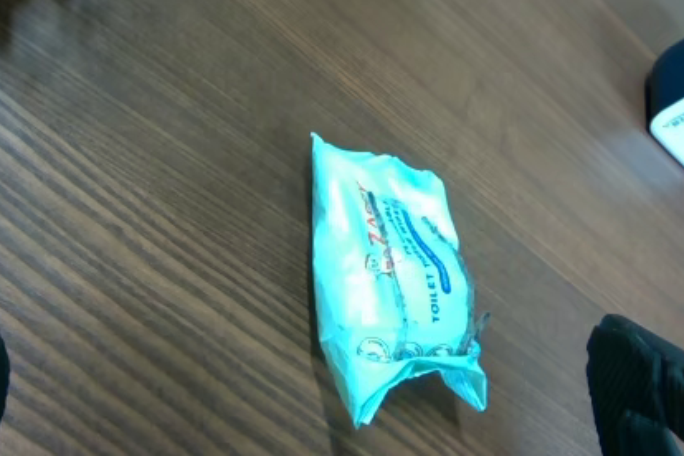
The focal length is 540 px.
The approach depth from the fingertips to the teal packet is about 93 mm.
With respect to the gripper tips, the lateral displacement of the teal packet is 33 mm to the right.
